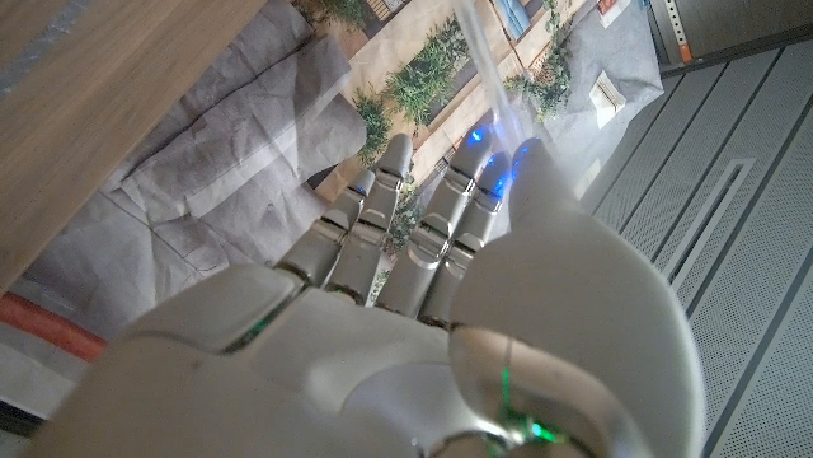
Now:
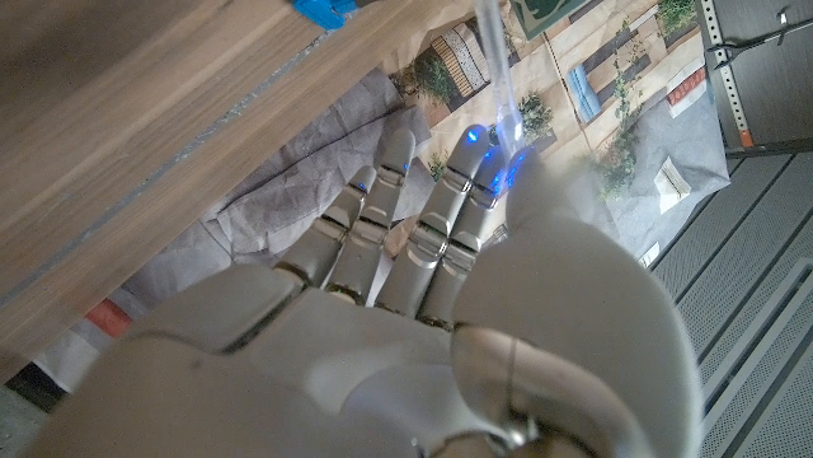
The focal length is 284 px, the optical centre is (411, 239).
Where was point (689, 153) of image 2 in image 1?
[623, 64]
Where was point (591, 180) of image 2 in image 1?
[527, 101]
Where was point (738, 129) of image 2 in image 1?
[678, 43]
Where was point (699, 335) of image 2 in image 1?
[647, 246]
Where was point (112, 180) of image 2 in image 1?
out of view
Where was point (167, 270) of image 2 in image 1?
[75, 251]
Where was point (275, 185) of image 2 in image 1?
[183, 142]
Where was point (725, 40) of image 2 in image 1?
out of view
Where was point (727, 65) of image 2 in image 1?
out of view
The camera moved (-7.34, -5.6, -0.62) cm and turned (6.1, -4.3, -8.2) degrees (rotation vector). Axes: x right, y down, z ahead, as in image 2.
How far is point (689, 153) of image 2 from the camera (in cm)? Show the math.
In image 1: (623, 64)
Lens distortion: small, but non-square pixels can throw off triangulation
Estimated depth: about 83.4 cm
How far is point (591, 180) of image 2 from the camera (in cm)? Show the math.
In image 1: (527, 101)
Lens distortion: small, but non-square pixels can throw off triangulation
Estimated depth: about 70.5 cm
